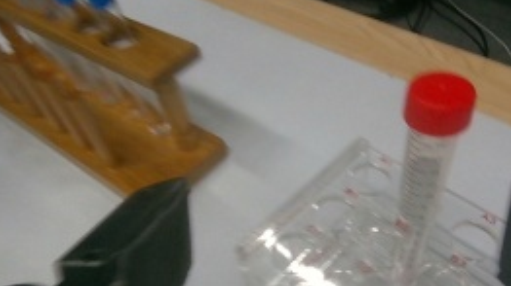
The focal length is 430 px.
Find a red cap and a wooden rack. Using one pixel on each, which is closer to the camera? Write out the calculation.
Red cap: at (439, 92), depth ≈ 12.7 cm
Wooden rack: at (110, 117), depth ≈ 30.3 cm
Comparison: 12.7 < 30.3
Closer to the camera: red cap
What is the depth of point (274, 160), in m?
0.288
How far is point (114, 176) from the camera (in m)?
0.265
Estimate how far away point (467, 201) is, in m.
0.249
